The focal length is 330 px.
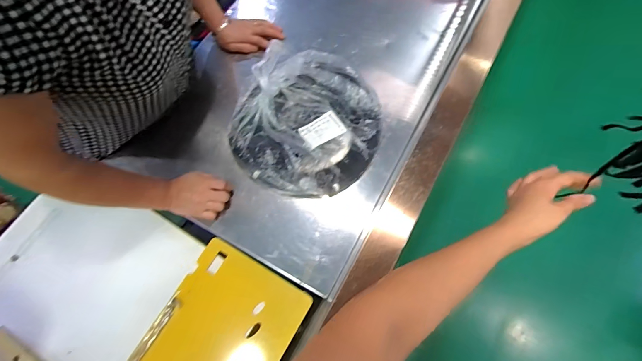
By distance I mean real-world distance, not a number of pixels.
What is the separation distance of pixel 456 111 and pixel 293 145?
277 millimetres

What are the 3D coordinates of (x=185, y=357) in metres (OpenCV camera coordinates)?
(-0.239, 0.313, 0.580)

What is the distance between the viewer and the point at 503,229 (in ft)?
1.32

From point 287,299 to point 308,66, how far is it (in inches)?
18.17

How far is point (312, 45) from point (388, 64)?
0.596 feet

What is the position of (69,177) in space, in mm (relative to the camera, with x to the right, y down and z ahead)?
(-345, -4, 449)

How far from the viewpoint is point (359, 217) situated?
634 mm

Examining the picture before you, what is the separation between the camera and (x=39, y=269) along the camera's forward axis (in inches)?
25.57

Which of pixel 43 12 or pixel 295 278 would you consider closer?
pixel 43 12

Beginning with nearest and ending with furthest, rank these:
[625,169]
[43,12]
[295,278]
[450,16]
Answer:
[625,169] < [43,12] < [295,278] < [450,16]

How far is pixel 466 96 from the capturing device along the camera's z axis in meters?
0.49

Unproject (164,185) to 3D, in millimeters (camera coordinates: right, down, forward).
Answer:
(-289, 9, 604)

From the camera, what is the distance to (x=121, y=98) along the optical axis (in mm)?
515

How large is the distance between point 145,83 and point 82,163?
0.15m

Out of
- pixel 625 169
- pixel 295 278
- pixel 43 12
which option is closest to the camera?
pixel 625 169

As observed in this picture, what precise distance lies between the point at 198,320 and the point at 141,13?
513mm

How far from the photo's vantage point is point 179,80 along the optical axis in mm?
636

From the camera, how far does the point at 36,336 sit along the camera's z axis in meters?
0.64

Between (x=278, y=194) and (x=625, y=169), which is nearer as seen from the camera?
(x=625, y=169)

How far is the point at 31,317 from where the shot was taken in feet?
2.10

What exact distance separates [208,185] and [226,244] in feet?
0.39

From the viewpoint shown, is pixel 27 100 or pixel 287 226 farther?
pixel 287 226

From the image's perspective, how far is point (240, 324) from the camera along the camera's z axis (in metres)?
0.59
